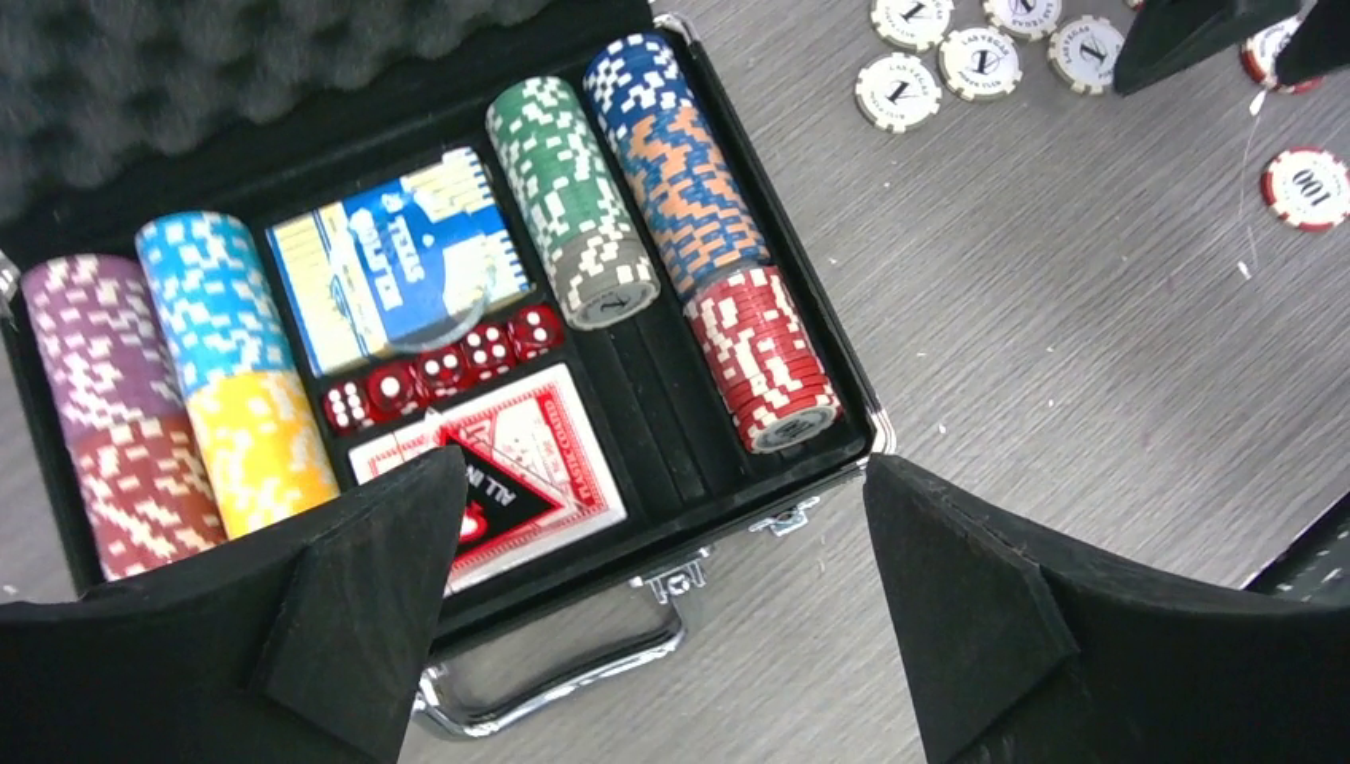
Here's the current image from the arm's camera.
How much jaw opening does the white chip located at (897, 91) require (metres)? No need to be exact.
Close to 0.04 m.
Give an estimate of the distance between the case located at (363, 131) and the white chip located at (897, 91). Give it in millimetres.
They're about 233 mm apart.
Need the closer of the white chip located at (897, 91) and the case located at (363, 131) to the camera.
That would be the case.
